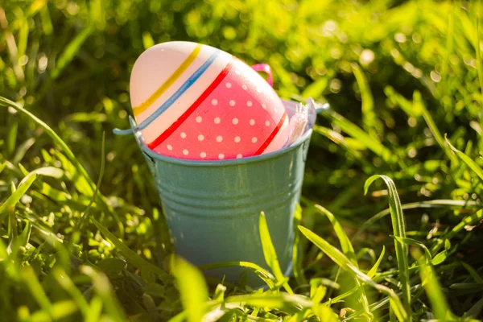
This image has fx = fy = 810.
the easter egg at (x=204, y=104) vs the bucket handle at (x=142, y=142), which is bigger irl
The bucket handle.
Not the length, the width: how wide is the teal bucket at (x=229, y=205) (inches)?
3.2 inches.
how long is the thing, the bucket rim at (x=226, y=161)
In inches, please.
2.8 inches.
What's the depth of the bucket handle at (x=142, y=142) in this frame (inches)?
14.0 inches.
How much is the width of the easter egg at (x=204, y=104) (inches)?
1.8 inches.
